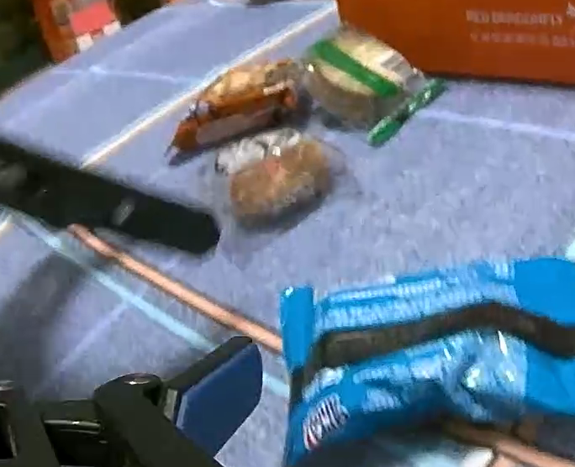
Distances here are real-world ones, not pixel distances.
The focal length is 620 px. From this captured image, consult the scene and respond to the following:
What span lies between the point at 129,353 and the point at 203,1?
52.7 cm

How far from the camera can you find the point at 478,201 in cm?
23.9

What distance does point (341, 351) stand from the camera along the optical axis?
15.9 centimetres

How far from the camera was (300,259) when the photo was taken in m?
0.24

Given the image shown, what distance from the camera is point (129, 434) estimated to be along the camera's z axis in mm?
82

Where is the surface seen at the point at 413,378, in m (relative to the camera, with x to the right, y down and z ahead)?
(0.029, 0.035, 0.147)

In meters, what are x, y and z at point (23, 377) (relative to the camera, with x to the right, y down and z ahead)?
(-0.112, 0.059, 0.239)

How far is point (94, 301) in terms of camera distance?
0.27 metres

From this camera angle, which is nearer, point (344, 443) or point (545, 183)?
point (344, 443)

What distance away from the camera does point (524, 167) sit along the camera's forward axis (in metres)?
0.25

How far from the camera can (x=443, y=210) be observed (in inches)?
9.46

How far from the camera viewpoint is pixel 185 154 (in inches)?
13.80

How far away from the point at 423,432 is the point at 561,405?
1.68 inches

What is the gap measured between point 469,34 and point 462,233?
0.437 feet

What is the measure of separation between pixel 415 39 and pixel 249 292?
0.586 feet

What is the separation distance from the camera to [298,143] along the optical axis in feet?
0.87

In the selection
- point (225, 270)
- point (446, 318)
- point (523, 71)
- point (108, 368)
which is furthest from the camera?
point (523, 71)

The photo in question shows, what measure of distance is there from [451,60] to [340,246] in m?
0.14

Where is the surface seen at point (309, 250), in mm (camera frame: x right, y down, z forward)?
(9, 7, 247)

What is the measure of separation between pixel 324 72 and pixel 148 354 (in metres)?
0.16

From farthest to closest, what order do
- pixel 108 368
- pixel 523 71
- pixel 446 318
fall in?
pixel 523 71 > pixel 108 368 > pixel 446 318

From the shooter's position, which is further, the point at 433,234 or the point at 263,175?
the point at 263,175

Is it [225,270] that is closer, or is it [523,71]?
[225,270]
